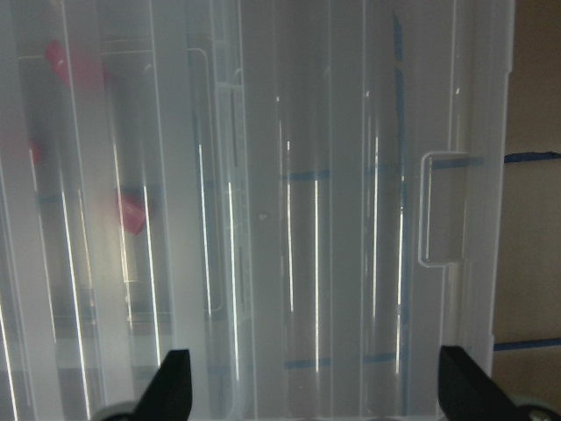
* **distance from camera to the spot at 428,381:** 319mm
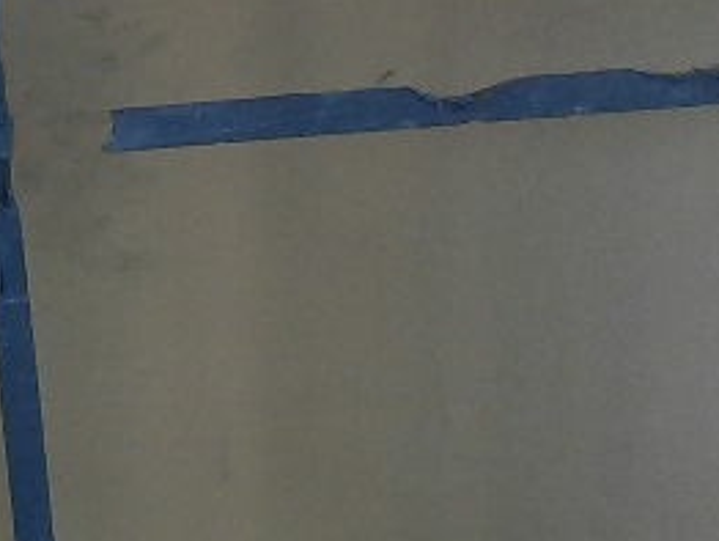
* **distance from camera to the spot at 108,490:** 323mm
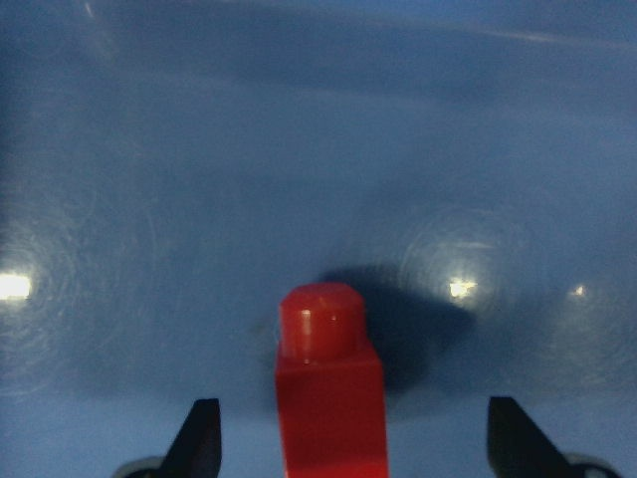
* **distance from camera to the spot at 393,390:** 166mm
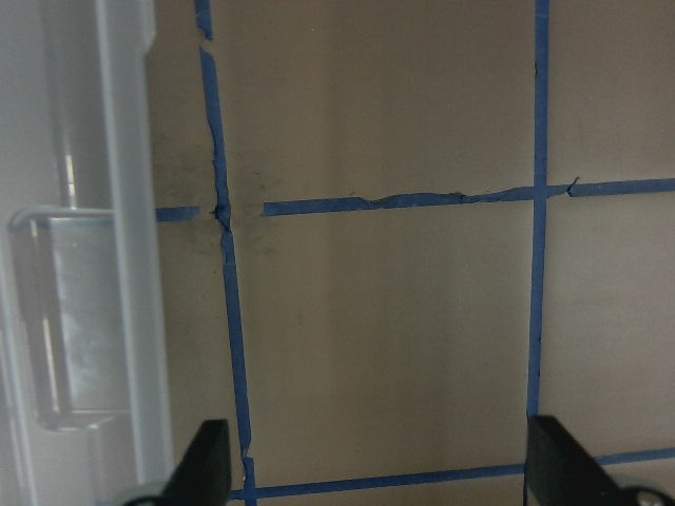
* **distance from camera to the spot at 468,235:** 380mm
